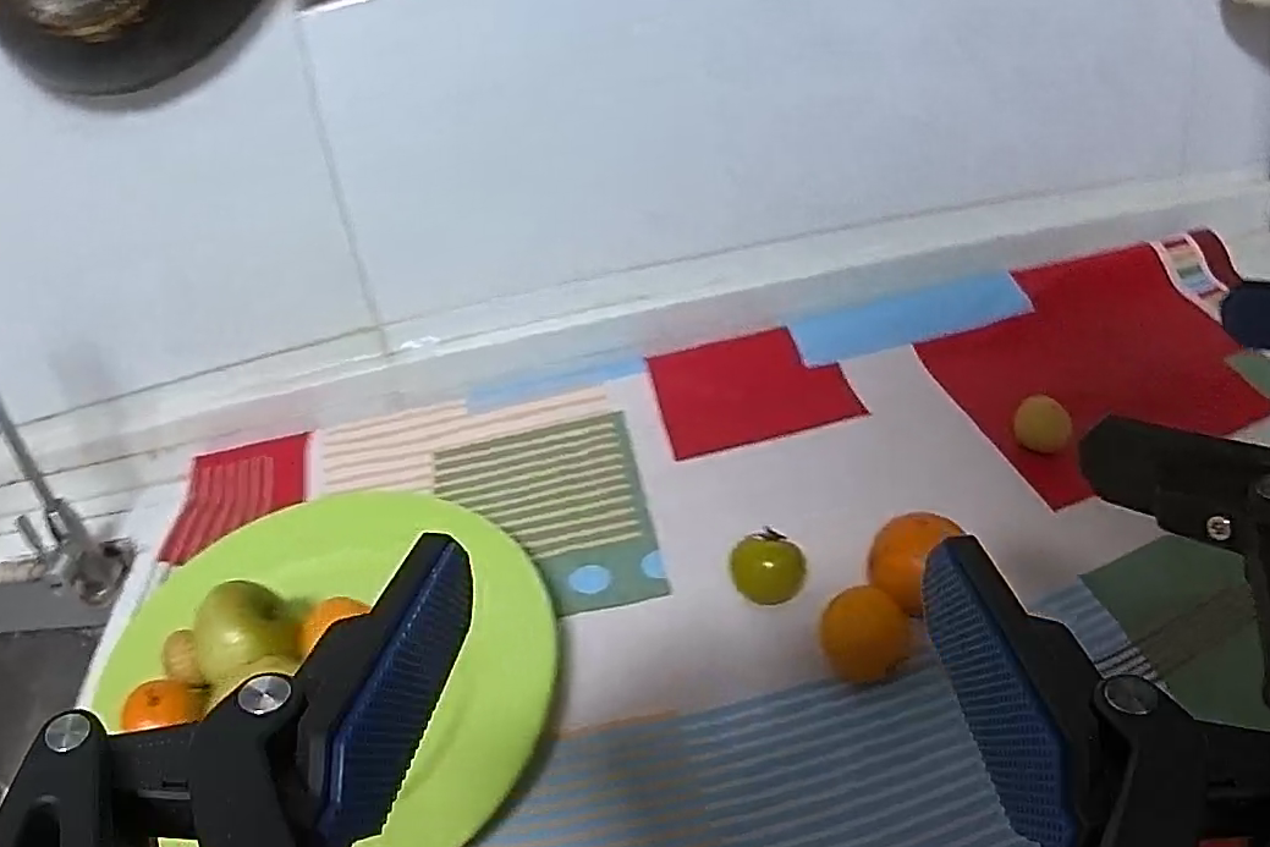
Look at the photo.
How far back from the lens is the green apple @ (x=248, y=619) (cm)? ~24.2 cm
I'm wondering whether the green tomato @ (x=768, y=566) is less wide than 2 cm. no
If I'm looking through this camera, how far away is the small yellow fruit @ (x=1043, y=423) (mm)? ~337 mm
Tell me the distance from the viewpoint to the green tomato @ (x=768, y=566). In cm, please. ~28.1 cm
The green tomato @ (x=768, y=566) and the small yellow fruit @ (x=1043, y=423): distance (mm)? ~159 mm
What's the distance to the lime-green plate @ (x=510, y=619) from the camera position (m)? ~0.276 m
